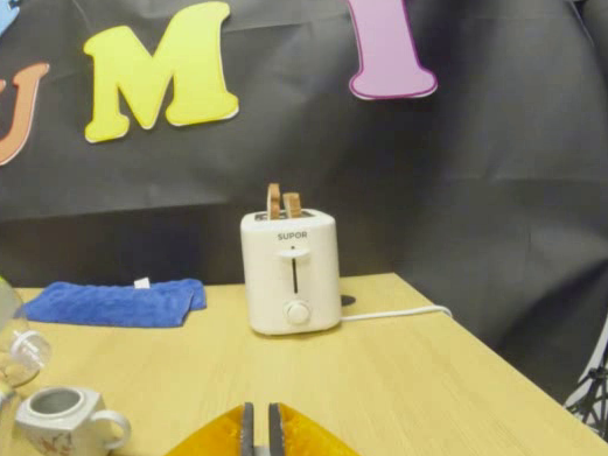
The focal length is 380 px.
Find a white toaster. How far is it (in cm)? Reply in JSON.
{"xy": [292, 281], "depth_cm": 48.4}
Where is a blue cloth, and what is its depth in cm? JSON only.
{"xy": [69, 304], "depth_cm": 64.3}
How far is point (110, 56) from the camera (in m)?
0.708
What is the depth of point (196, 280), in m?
0.799
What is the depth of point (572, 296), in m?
0.571
